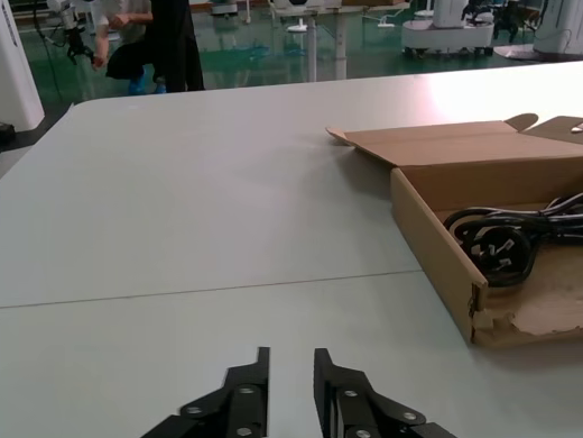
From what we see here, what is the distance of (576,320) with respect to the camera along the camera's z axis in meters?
0.321

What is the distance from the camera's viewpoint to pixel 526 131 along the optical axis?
22.80 inches

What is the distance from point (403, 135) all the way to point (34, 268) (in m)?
0.450

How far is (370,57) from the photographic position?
3695mm

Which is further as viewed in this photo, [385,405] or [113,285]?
[113,285]

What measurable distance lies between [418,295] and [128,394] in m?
0.226

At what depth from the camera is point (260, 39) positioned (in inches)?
161.45

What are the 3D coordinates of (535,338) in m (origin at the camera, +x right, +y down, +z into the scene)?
(0.156, 0.076, 0.292)

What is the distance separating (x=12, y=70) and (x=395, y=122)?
71.94 inches

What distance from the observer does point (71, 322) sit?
1.132ft

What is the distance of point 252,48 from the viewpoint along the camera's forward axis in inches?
154.04

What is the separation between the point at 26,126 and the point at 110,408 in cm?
205.1

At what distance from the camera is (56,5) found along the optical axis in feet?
9.216

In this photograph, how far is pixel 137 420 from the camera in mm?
272

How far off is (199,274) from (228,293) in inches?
1.58

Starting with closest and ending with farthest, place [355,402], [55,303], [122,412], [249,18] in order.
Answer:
[355,402] → [122,412] → [55,303] → [249,18]

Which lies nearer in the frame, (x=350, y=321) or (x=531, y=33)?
(x=350, y=321)

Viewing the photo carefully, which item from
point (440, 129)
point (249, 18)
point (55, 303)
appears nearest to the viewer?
point (55, 303)

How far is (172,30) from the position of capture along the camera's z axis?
2.253m

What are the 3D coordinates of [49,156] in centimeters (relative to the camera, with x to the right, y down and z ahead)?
(-36.0, -9.2, 63.0)

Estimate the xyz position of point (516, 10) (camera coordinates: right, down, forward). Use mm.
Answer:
(1777, -1646, 3473)

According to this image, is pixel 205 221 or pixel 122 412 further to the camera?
pixel 205 221

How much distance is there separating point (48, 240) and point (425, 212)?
0.371 metres
